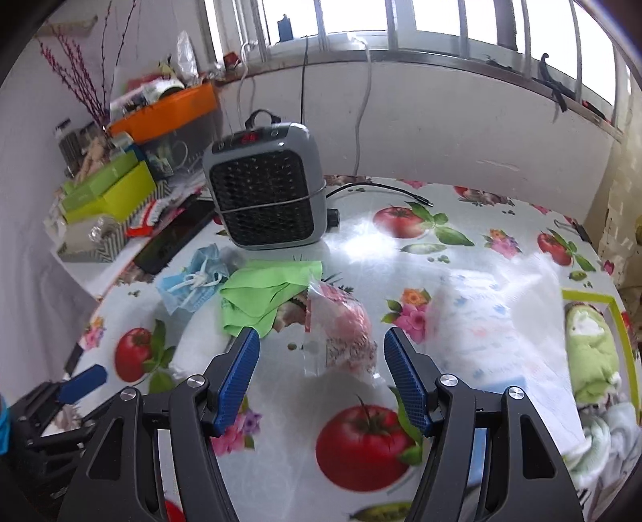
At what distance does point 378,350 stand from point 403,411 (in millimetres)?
53

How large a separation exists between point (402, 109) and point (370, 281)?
373mm

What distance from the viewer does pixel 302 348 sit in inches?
7.53

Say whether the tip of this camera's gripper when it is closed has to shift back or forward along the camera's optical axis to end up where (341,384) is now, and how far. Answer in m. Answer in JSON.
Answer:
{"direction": "forward", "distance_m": 0.038}

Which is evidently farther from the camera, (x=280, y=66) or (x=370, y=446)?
(x=280, y=66)

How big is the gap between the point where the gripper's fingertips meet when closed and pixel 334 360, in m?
0.029

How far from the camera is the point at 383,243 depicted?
0.267 metres

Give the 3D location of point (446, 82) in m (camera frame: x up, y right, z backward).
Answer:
(0.345, 0.234, -0.310)

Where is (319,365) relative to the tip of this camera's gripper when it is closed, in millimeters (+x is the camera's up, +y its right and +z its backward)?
(-24, -1, -18)

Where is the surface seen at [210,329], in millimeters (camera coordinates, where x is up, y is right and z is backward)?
(-49, -91, -186)

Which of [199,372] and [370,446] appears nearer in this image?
[370,446]

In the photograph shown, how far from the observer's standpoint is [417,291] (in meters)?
0.216

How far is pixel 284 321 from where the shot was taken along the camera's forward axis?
0.211 metres

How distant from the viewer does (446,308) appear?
13.8cm

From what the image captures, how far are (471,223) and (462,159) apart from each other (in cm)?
23.0

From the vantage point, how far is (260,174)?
0.681ft

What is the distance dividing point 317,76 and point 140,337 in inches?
20.97

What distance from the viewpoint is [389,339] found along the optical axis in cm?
11.1

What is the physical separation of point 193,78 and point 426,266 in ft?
2.018

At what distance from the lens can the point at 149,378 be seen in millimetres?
178

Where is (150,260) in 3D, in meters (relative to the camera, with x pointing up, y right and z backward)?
(0.012, -0.238, -0.288)

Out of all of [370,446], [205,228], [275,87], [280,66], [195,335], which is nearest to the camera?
[370,446]

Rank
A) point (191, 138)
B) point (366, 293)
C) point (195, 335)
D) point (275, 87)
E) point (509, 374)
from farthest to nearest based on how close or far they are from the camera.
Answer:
point (191, 138), point (275, 87), point (366, 293), point (195, 335), point (509, 374)

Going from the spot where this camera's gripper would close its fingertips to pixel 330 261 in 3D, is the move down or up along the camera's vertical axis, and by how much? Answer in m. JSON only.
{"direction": "up", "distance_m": 0.045}

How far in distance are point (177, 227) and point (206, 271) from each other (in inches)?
7.61

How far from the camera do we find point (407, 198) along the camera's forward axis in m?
0.324

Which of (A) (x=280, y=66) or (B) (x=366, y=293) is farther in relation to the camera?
(A) (x=280, y=66)
